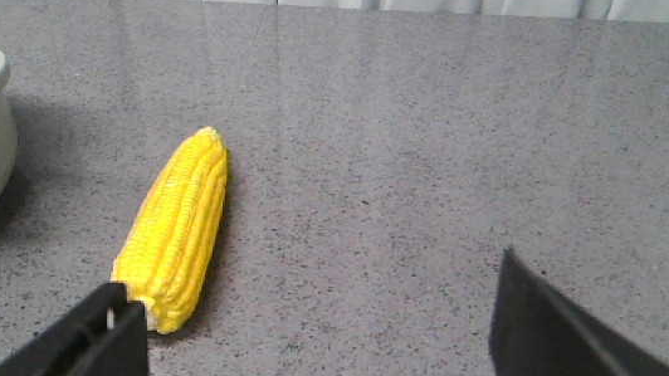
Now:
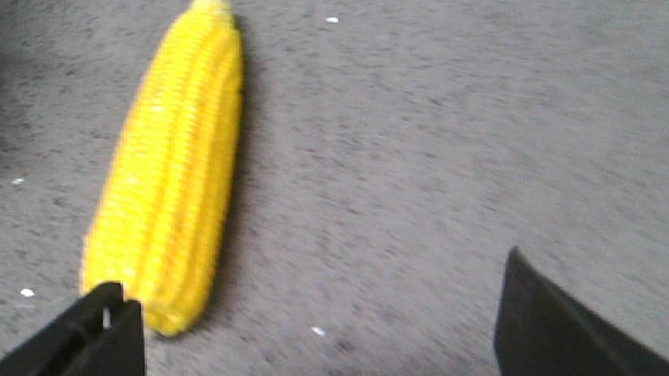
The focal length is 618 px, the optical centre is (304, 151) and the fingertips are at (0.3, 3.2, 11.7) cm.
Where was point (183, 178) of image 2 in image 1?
[186, 223]
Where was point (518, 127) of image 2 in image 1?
[422, 217]
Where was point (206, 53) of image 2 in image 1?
[205, 157]
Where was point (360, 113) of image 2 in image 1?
[311, 208]
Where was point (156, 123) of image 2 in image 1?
[169, 192]
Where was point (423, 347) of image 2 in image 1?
[350, 347]
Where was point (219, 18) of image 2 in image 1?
[214, 141]
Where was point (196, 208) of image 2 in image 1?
[194, 242]
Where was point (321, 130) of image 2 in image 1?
[282, 218]
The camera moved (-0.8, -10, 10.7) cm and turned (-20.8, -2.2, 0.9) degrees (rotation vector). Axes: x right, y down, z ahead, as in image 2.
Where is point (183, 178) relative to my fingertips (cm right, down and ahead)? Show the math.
Match in image 1: (186, 223)
Lens distortion: small
With the camera's turn undone = (186, 223) rotated by (20.8, 2.2, -0.9) degrees = (208, -3)
Shift in y = -3 - 178 = -181 px
Pixels from centre = -3 - 151 = -154 px
Depth = (focal length * move down - pixels from centre * move ahead) / shift = (618 * (-10) - (-154) * 10.7) / (-181) = (-6180 - (-1647.8)) / (-181) = -4532.2 / (-181) = 25.0 cm
Right of the camera = (x - centre x) * depth / focal length = (183 - 304) * 25.0 / 618 = -4.9 cm
Down from the camera = (y - centre y) * depth / focal length = (178 - 151) * 25.0 / 618 = 1.1 cm
From the fingertips = (right, down, depth) - fingertips = (-4.9, 1.1, 25.0) - (0.3, 3.2, 11.7) = (-5.2, -2.1, 13.3) cm
Between the fingers? no
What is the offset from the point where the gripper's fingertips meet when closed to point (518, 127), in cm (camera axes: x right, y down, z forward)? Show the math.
Match in image 1: (422, 217)
Lens distortion: small
With the camera's turn undone = (422, 217) rotated by (20.8, 2.2, -0.9) degrees = (450, -14)
Shift in y = -14 - 127 = -141 px
Pixels from centre = -14 - 151 = -165 px
Depth = (focal length * move down - pixels from centre * move ahead) / shift = (618 * (-10) - (-165) * 10.7) / (-141) = (-6180 - (-1765.5)) / (-141) = -4414.5 / (-141) = 31.3 cm
Right of the camera = (x - centre x) * depth / focal length = (518 - 304) * 31.3 / 618 = 10.8 cm
Down from the camera = (y - centre y) * depth / focal length = (127 - 151) * 31.3 / 618 = -1.2 cm
From the fingertips = (right, down, depth) - fingertips = (10.8, -1.2, 31.3) - (0.3, 3.2, 11.7) = (10.5, -4.4, 19.6) cm
Between the fingers? no
